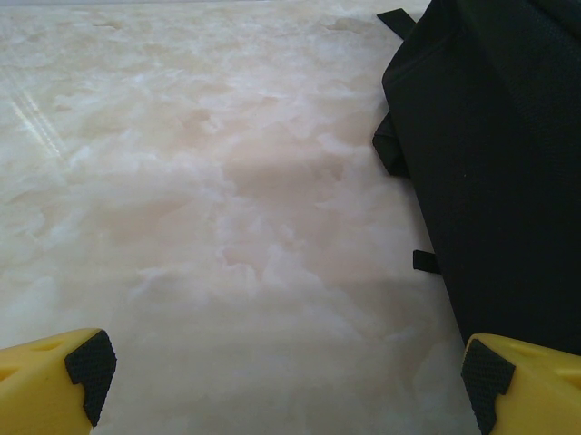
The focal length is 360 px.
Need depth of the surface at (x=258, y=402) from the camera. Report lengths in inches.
5.4
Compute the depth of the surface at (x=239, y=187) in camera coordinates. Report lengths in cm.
20.4
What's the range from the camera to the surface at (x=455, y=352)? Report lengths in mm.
148
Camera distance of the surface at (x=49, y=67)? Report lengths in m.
0.288
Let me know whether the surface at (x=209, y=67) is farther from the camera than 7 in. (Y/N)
Y
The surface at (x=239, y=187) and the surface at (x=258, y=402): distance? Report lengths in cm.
11.3
